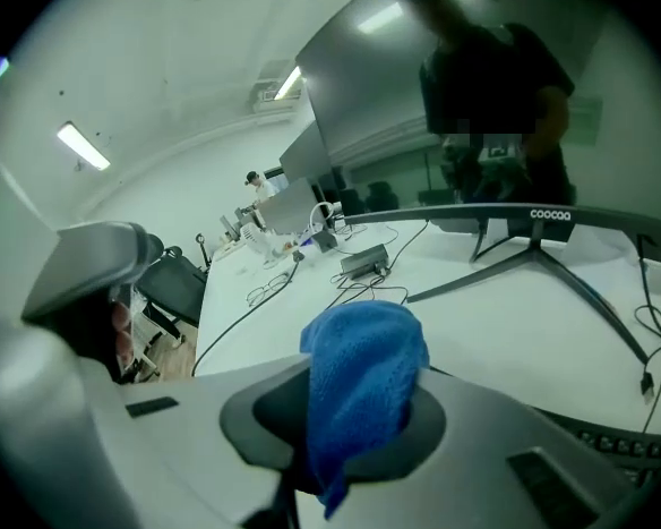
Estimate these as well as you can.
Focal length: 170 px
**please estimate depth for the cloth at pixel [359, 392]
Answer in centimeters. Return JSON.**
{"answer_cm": 7.1}

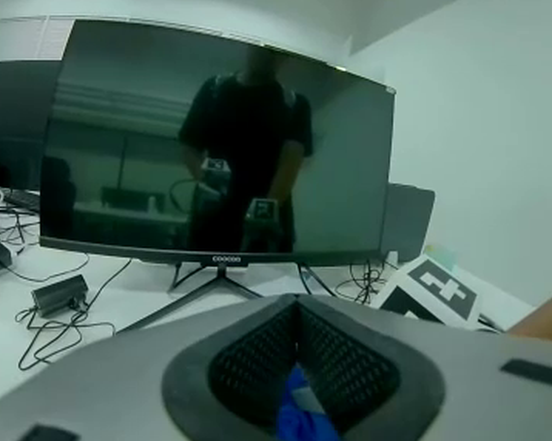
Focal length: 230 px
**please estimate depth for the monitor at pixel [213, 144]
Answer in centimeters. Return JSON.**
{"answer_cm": 33.2}

